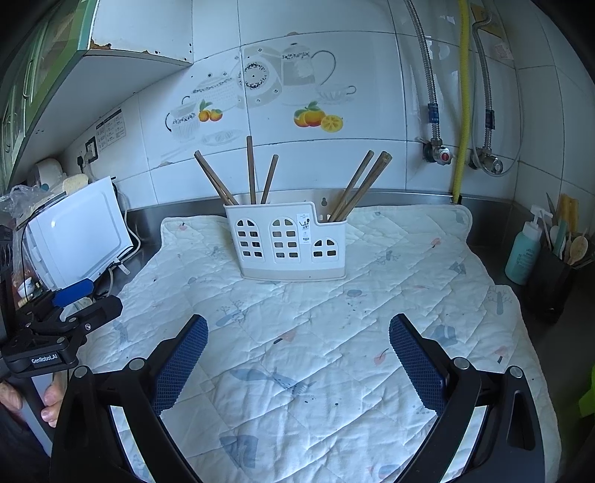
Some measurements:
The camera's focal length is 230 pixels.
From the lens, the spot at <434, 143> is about 350 millimetres away.
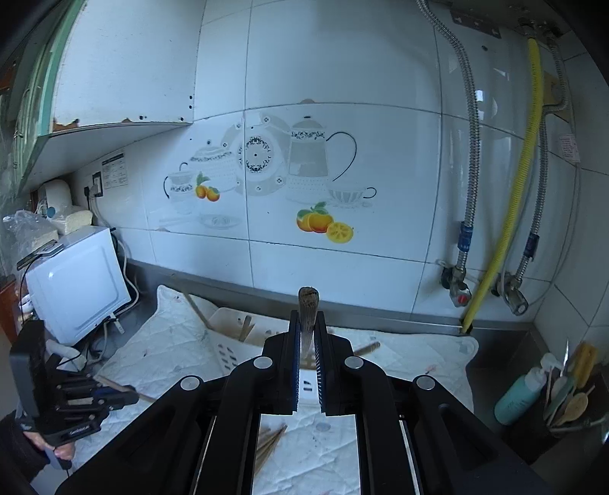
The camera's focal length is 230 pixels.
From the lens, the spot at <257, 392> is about 70 millimetres away.
